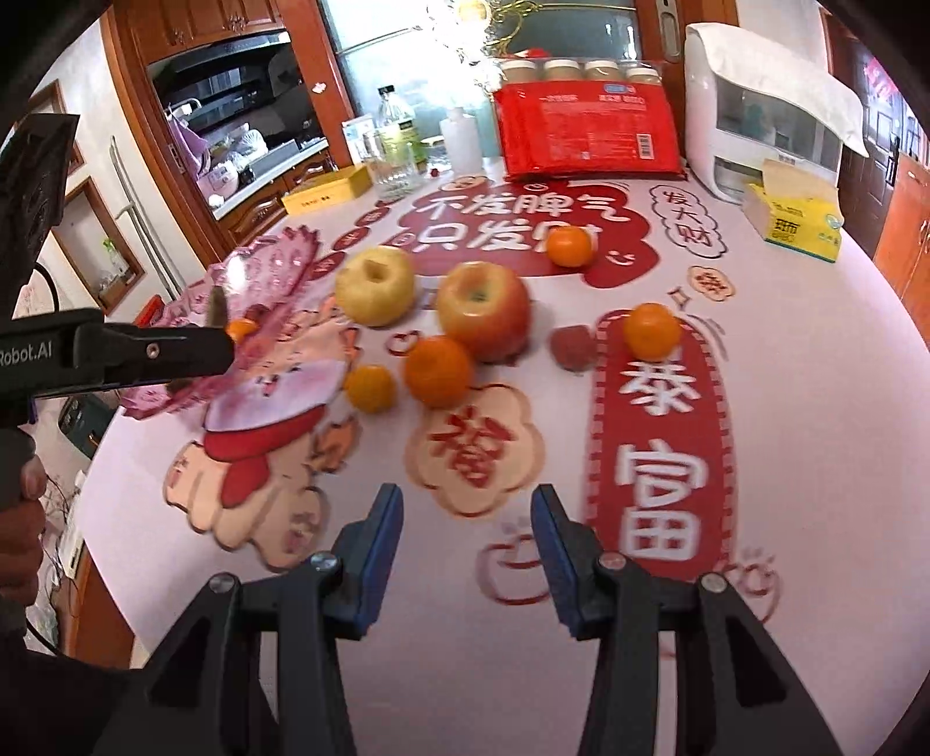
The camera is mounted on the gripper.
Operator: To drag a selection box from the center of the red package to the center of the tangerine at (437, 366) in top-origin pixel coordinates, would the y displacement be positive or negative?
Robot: positive
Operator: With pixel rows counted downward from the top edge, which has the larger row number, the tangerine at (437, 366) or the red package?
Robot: the tangerine
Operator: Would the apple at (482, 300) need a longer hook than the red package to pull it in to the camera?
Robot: no
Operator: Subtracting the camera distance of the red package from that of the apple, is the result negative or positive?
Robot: negative
